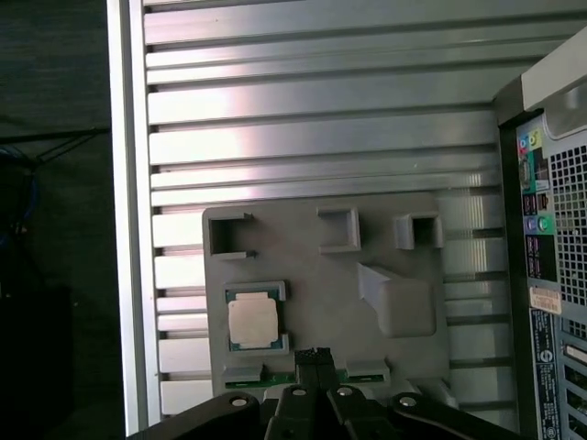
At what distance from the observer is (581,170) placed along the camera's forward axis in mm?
248

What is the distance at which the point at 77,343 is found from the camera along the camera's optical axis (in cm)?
120.2

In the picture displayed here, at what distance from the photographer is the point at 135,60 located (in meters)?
0.356

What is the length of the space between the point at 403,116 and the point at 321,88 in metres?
0.082

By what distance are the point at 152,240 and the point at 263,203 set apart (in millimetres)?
114

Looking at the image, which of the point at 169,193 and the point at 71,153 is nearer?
the point at 169,193

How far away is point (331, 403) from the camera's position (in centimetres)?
10.7

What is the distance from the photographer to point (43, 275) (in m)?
1.220

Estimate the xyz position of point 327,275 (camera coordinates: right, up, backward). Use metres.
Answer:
(0.033, -0.047, -0.335)

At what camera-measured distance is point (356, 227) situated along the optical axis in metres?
0.296

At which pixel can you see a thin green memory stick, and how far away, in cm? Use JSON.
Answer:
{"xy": [285, 376], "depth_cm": 33.0}

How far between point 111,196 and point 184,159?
100.8 centimetres

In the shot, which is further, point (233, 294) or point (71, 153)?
point (71, 153)

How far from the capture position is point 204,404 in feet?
0.337

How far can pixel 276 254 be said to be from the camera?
0.338 meters

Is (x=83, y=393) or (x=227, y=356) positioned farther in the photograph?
(x=83, y=393)

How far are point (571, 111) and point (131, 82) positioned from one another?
1.233 ft

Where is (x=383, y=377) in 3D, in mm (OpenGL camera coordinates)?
(78, -130, -307)
